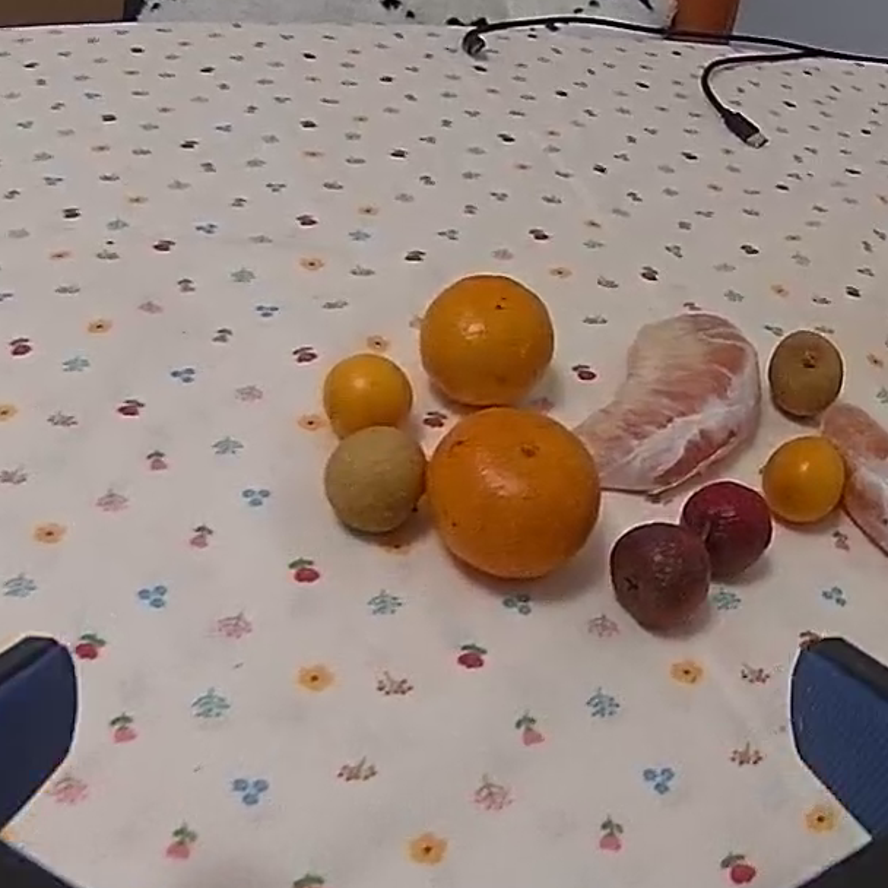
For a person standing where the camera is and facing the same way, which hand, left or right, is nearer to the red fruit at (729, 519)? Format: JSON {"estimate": "right"}
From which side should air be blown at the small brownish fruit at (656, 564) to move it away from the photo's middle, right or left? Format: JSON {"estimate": "left"}
